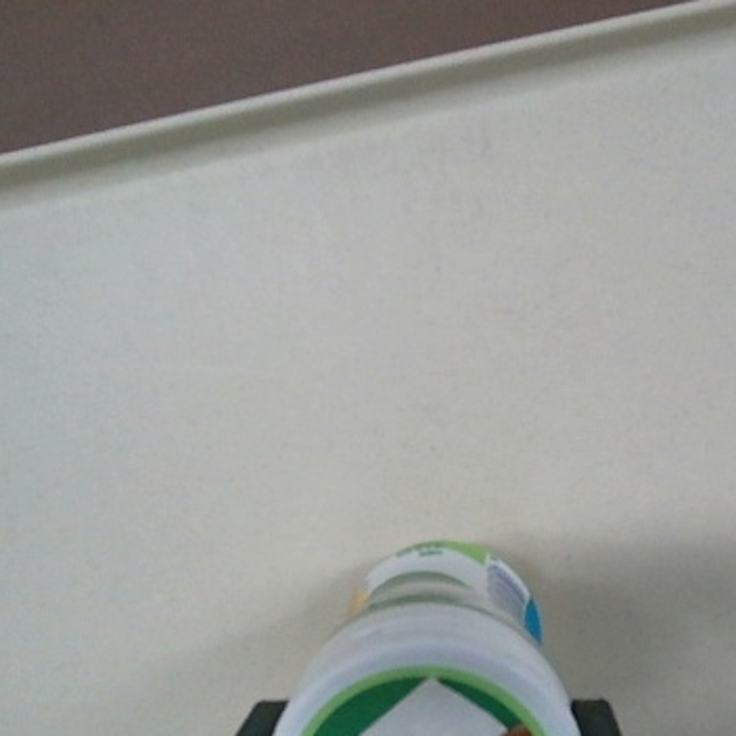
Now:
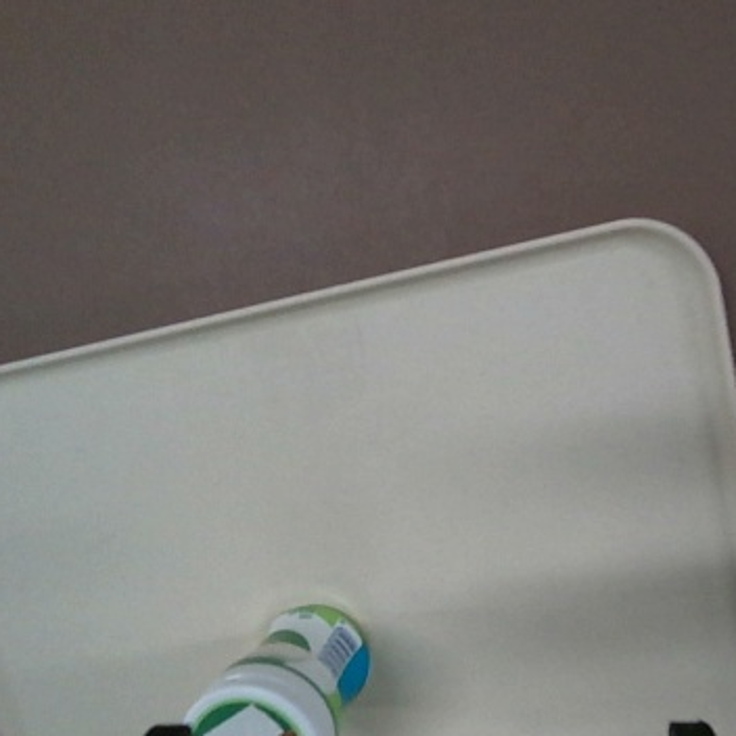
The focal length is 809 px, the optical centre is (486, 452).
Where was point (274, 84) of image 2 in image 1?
out of view
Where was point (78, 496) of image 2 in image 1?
[2, 419]
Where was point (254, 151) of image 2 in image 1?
out of view
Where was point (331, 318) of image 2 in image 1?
[442, 119]
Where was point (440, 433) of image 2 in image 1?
[610, 293]
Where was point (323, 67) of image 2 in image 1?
out of view
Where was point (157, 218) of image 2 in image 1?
out of view
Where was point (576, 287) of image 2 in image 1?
out of view
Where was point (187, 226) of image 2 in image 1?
out of view
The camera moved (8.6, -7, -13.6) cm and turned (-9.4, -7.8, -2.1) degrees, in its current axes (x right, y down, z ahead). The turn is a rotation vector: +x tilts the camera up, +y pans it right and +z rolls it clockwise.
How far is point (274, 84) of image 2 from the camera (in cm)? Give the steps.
In image 1: out of view, so can't triangulate
Depth ≈ 32.4 cm
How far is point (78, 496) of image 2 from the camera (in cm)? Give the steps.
In image 1: (2, 419)
Lens distortion: small
With the camera's turn undone = (2, 419) rotated by (9.4, 7.8, 2.1) degrees = (137, 276)
Shift in y = 276 - 496 = -220 px
Pixels from centre = 276 - 452 = -176 px
Depth = (focal length × move down - pixels from centre × move ahead) / shift = (809 × (-7) - (-176) × (-13.6)) / (-220) = (-5663 - 2393.6) / (-220) = -8056.6 / (-220) = 36.6 cm
